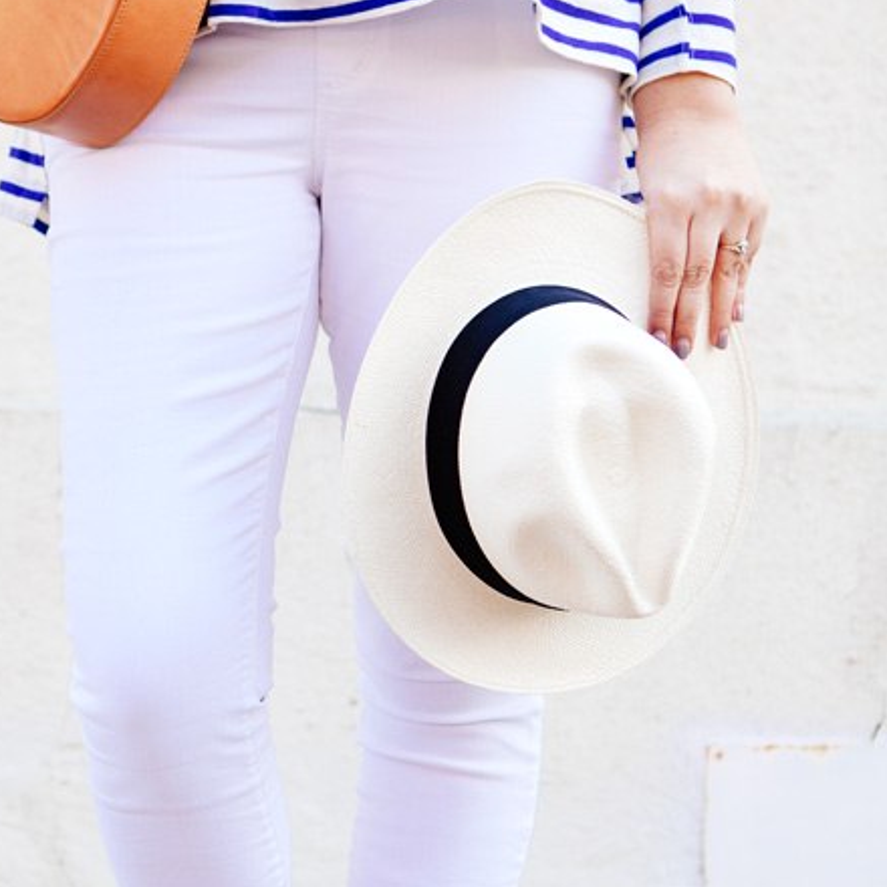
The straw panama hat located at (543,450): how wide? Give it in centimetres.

33.4 centimetres

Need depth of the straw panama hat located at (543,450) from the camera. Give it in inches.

48.1 inches

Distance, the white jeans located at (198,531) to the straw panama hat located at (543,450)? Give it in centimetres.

26.5 centimetres

